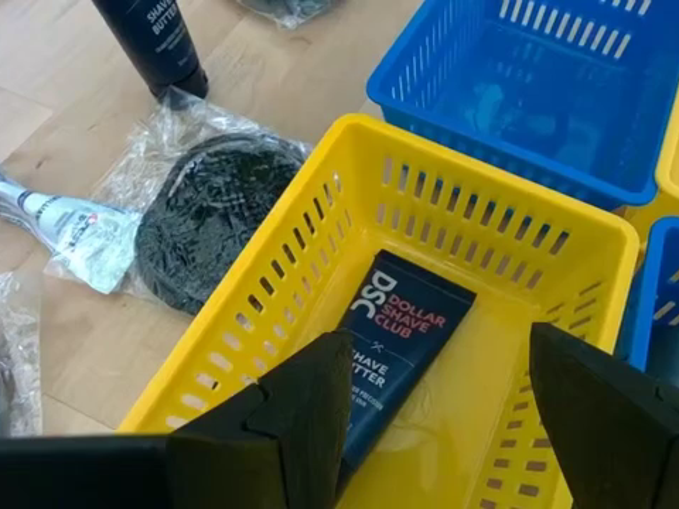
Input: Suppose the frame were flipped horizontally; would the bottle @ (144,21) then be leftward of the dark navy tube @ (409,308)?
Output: no
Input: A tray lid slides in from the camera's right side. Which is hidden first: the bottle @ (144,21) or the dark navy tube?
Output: the dark navy tube
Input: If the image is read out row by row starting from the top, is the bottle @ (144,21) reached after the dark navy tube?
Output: no
